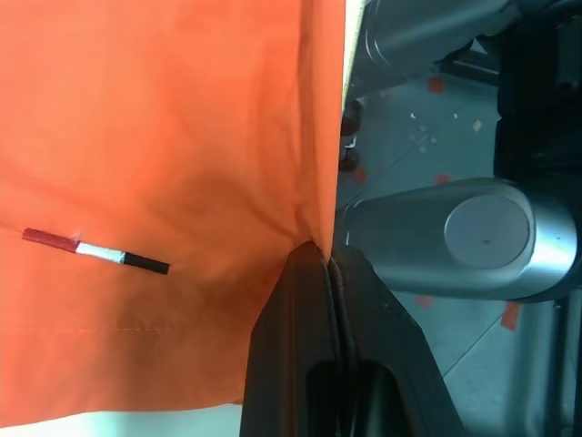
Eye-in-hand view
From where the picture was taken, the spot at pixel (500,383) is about 1060 mm away.
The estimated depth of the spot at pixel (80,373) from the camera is 99 mm.
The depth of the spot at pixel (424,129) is 1059 mm.
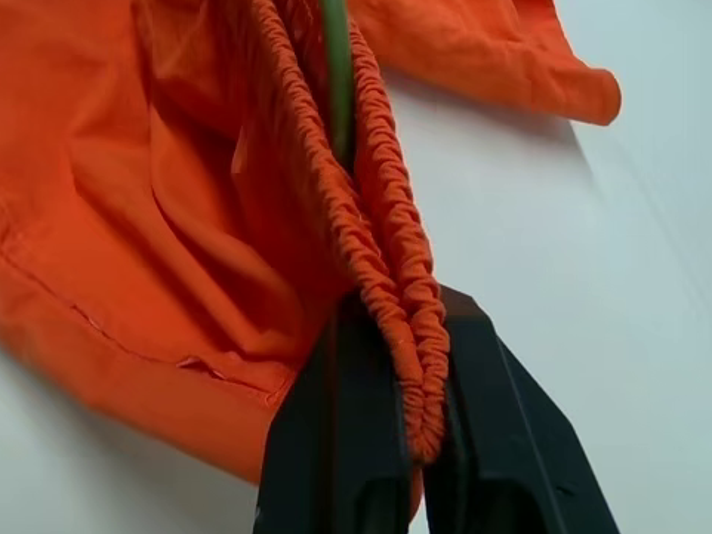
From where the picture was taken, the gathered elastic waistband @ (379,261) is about 74 mm away.
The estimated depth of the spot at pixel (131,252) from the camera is 158 mm.
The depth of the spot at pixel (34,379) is 149 mm.
